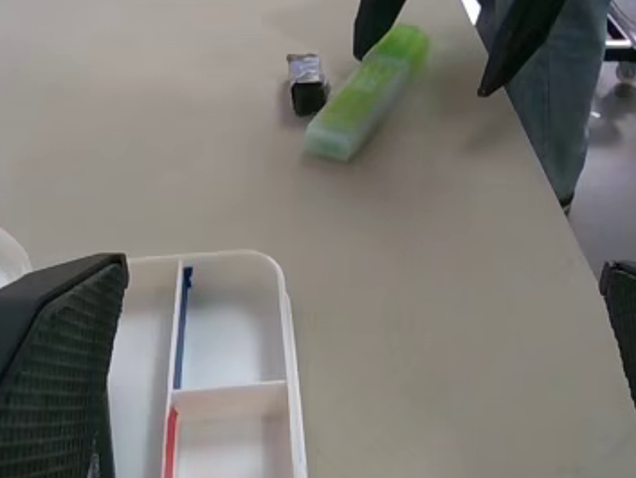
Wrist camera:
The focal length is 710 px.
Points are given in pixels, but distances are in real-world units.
### Tell me how far it is between the point at (x=229, y=134) and the point at (x=76, y=448). A rough figure will do. Reply in plain English.
That's roughly 11 in.

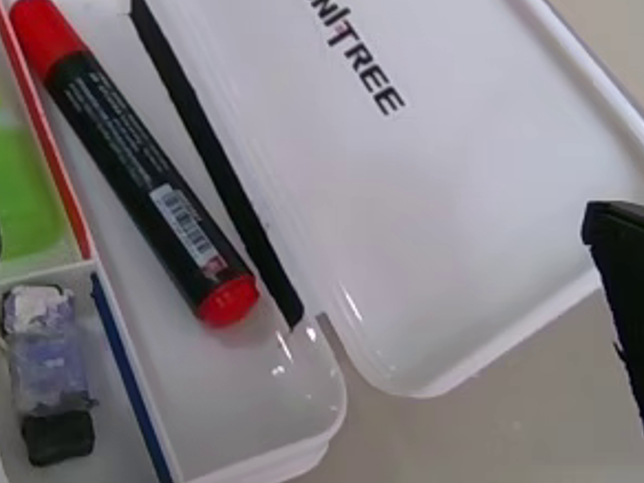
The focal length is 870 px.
### Tell me how far it is between the point at (x=404, y=140) and the point at (x=84, y=67). A rough figure will do. Reply in plain English.
That's roughly 4 in.

